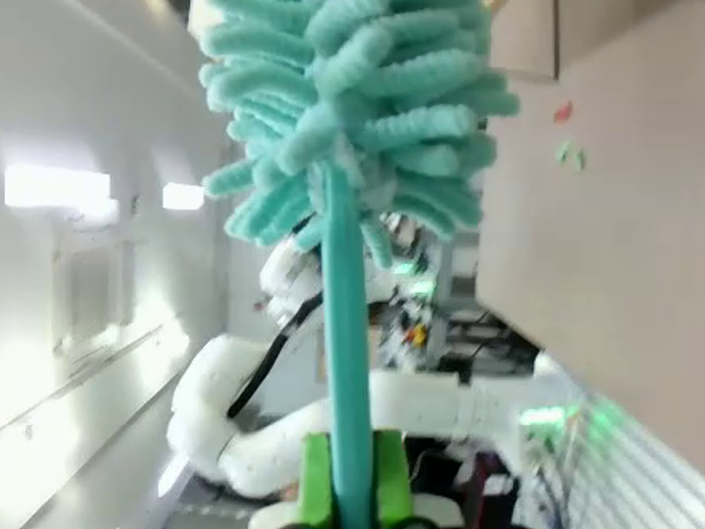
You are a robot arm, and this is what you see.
Q1. Report the depth value at pixel column 635, row 353. Give it in centimeters.
A1. about 50.5 cm

Q2. Report the depth value at pixel column 13, row 521. Give it in centimeters.
A2. about 212.6 cm

Q3. Report the depth value at pixel column 165, row 334. Give it in centimeters.
A3. about 446.2 cm

Q4. Report the depth value at pixel column 159, row 230. Give it in centimeters.
A4. about 423.9 cm

